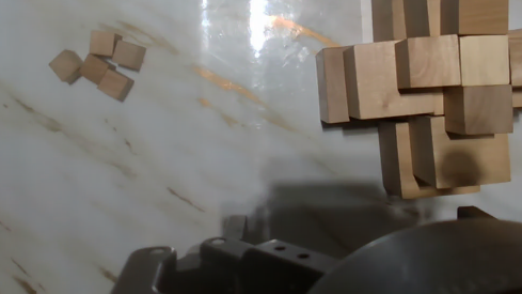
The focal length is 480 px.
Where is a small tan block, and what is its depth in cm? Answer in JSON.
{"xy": [64, 64], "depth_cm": 40.9}
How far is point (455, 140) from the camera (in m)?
0.320
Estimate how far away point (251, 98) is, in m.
0.427
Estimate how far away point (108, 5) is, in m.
0.426
